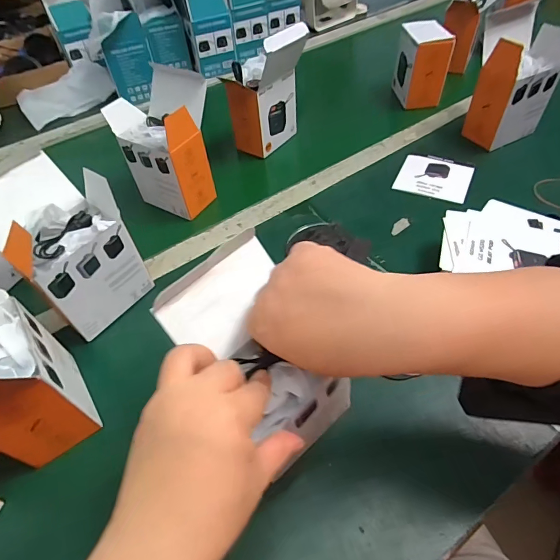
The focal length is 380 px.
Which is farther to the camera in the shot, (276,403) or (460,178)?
(460,178)

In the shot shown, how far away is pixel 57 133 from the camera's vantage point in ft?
2.419

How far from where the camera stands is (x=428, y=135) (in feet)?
2.083

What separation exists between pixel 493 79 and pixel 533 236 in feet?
0.941

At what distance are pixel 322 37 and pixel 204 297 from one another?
3.430 ft

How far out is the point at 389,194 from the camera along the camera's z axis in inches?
21.84

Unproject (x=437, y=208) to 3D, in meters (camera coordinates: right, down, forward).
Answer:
(0.214, -0.098, 0.517)

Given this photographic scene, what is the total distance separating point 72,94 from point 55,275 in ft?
1.926

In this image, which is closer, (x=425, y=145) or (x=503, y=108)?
(x=503, y=108)

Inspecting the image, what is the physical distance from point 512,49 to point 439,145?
15.1 cm

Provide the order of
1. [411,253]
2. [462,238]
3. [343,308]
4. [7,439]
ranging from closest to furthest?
[343,308] < [7,439] < [462,238] < [411,253]

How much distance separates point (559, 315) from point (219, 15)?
0.839 metres

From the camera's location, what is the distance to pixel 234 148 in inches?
25.65

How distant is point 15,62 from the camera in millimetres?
782

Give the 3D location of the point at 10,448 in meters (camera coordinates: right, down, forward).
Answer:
(-0.218, 0.137, 0.308)

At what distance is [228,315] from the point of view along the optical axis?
27.9cm

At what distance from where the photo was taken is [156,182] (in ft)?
1.741

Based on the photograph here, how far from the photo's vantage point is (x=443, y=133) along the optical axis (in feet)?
2.085

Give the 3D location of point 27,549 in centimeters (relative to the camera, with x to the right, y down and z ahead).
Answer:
(-22.1, 23.6, 33.2)

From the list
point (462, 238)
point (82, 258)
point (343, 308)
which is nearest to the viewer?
point (343, 308)

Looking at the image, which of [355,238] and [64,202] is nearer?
[64,202]

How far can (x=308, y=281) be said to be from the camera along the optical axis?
22.3cm

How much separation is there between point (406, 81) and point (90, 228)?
60.7 cm
